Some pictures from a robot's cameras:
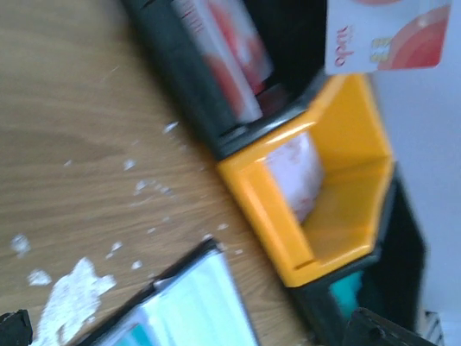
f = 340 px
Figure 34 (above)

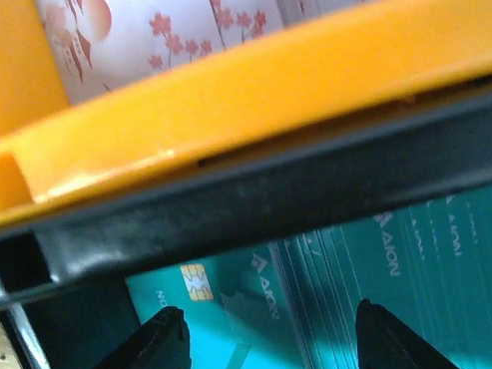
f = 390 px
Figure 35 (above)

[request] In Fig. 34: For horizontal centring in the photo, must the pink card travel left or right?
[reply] left
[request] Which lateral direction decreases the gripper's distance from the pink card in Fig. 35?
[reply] left
